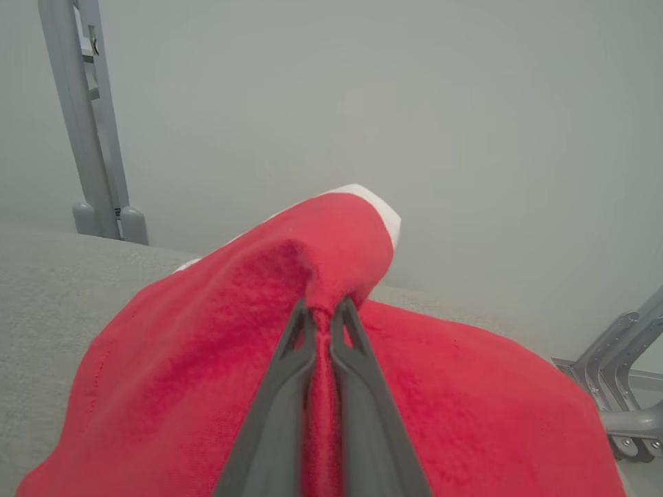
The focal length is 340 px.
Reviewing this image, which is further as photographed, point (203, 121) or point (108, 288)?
point (203, 121)

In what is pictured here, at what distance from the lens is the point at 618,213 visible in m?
0.551

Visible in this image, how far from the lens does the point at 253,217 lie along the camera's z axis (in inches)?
22.90

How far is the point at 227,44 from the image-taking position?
43.6 centimetres

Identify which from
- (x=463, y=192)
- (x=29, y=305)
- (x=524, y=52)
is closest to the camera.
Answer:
(x=29, y=305)

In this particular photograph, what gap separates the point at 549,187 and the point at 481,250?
5.60 inches

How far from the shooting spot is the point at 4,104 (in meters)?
0.466

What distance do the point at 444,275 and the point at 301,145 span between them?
1.150 feet

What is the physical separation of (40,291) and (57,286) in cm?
1.1

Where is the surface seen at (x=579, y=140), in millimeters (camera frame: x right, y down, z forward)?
(351, -154, 488)

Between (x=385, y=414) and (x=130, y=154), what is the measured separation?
1.974 ft

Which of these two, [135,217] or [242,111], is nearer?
[242,111]

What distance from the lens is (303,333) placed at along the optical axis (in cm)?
8.4

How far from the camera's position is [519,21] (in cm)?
40.9

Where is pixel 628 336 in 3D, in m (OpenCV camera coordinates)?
(0.572, 0.170, 0.661)

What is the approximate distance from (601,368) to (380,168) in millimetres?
631

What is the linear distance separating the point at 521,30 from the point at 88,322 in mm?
544

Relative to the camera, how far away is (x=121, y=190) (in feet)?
1.858

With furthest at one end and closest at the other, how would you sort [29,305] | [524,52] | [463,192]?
[463,192] → [524,52] → [29,305]

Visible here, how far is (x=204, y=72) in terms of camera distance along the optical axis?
1.494ft

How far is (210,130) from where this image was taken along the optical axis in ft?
1.647

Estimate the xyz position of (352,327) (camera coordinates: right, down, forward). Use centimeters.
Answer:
(0.5, 2.0, 8.5)

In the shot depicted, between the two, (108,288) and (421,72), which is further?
(421,72)
